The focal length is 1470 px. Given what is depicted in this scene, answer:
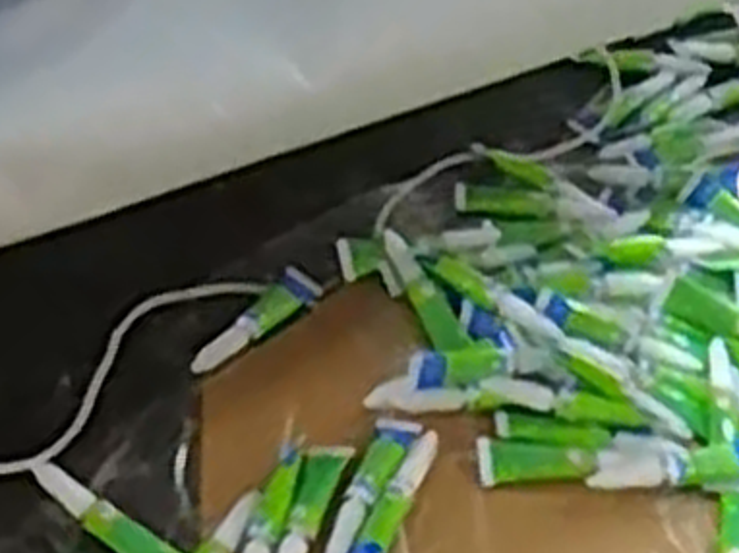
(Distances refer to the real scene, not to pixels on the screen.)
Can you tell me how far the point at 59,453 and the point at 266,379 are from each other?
9.8 cm

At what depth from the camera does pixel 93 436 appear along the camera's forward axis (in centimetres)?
63.6

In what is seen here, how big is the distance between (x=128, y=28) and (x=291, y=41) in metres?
0.07

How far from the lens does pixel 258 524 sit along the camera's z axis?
60.7 centimetres

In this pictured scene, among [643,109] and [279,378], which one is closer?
[279,378]

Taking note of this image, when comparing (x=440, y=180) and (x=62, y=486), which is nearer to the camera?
(x=62, y=486)

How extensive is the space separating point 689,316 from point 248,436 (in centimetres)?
22.5

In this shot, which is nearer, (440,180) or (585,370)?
(585,370)

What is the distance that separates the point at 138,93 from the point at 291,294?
180mm

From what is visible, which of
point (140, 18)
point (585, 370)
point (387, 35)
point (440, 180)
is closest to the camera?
point (140, 18)

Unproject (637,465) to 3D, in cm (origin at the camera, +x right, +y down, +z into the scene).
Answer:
(11.4, 8.0, 65.1)

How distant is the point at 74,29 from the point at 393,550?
0.24 meters

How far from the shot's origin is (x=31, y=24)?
55.0 cm

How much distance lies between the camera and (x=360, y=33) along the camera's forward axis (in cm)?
60.1

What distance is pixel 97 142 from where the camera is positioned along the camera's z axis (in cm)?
54.0

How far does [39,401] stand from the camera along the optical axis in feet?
2.09

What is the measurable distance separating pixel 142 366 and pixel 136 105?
15.9cm

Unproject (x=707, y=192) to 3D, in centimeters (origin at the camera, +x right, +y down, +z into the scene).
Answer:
(17.6, -4.4, 78.7)

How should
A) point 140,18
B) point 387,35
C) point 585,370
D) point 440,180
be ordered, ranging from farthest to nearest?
point 440,180, point 585,370, point 387,35, point 140,18

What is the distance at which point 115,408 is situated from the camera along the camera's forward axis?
25.50 inches

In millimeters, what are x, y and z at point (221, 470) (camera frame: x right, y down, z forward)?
(-62, 82, 624)

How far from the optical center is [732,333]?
28.14 inches

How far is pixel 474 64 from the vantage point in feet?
2.15
